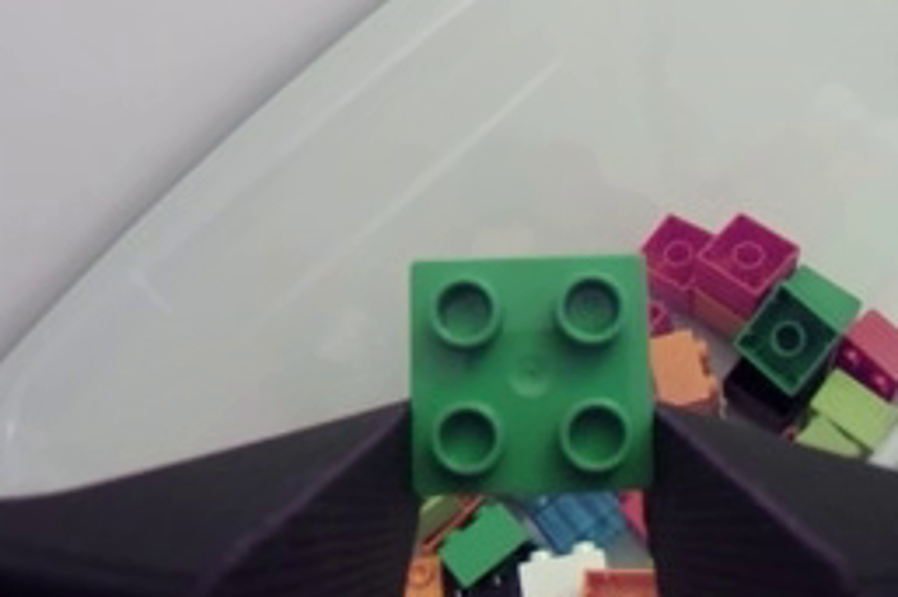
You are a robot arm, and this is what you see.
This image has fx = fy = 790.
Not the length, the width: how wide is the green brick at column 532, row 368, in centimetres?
About 3.1 cm
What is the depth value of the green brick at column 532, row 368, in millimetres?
About 100 mm
